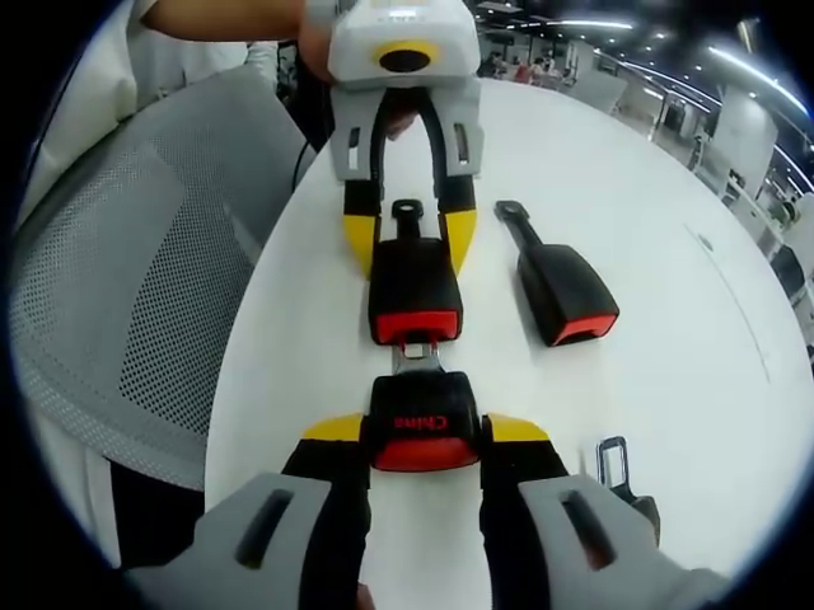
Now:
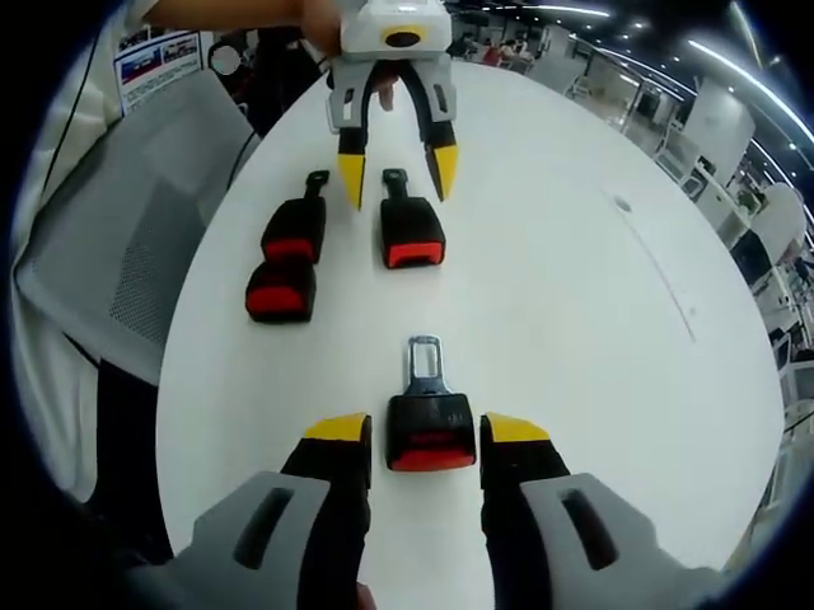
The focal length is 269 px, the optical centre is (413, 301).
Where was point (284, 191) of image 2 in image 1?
hidden
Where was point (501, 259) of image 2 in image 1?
[640, 322]
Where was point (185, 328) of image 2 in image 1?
[241, 423]
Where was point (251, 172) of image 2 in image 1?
[313, 191]
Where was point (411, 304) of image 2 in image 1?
[577, 390]
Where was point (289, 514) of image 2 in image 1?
on the gripper
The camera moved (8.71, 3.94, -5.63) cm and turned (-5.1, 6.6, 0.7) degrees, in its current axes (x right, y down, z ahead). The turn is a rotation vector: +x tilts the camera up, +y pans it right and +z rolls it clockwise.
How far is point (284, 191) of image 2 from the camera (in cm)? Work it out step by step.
Same point in image 1: hidden, so can't triangulate
Depth by eye ~ 27.8 cm
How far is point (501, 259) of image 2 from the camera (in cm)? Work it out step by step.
Same point in image 1: (640, 322)
Lens distortion: too large to triangulate
Depth by eye ~ 24.5 cm
